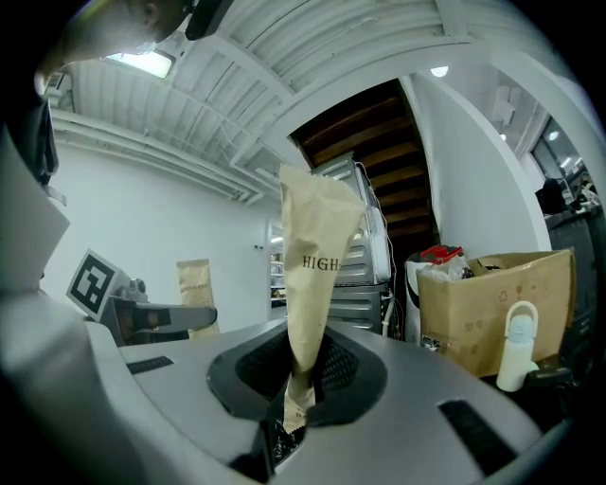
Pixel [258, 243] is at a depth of 8 ft.
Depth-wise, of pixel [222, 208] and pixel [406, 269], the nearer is pixel [406, 269].
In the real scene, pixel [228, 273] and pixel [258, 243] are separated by 2 ft, point to point.
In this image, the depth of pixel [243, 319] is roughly 6 ft.
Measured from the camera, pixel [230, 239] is 7 ft away.
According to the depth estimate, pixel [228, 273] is 6 ft from the camera.
